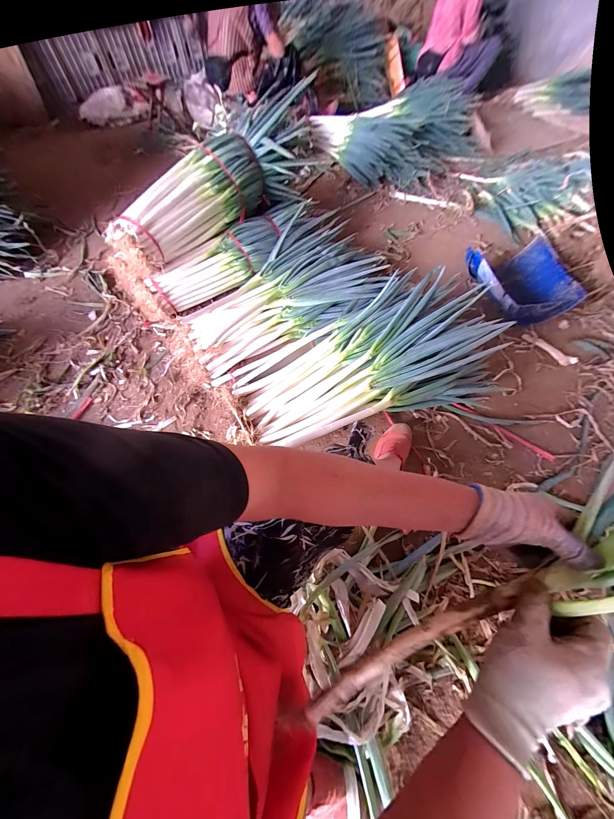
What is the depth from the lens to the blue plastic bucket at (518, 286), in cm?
113.5
